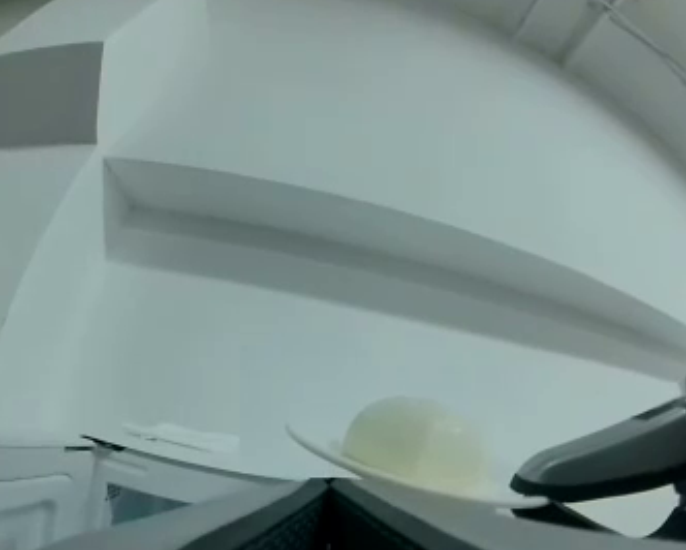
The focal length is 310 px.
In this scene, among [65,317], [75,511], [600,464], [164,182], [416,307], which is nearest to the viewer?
[600,464]

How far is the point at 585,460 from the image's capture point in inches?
3.46

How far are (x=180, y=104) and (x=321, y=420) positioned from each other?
76.1 centimetres

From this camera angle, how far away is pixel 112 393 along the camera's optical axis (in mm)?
484

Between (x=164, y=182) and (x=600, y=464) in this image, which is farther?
(x=164, y=182)

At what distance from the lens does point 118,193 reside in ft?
2.01

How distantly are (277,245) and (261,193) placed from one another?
0.13 m

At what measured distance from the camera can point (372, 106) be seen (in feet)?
2.51

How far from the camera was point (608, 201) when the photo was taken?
2.987 ft

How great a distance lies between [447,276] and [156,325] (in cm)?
68.5

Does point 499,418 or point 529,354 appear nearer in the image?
point 499,418

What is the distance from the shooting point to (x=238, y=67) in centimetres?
74.7

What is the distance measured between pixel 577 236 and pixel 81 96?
1192mm

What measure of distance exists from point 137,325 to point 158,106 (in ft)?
1.64

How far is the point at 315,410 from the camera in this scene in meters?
0.56

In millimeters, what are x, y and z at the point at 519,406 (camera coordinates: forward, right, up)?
(660, 437, -308)

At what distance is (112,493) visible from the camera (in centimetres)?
18.3

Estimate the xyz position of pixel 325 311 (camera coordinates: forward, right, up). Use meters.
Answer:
(0.661, -0.038, -0.077)

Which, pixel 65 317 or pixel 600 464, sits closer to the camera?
pixel 600 464

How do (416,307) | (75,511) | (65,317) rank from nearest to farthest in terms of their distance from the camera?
(75,511)
(65,317)
(416,307)

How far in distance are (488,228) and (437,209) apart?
5.02 inches

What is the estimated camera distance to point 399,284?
73.4 cm

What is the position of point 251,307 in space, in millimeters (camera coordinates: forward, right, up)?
(629, -191, -64)
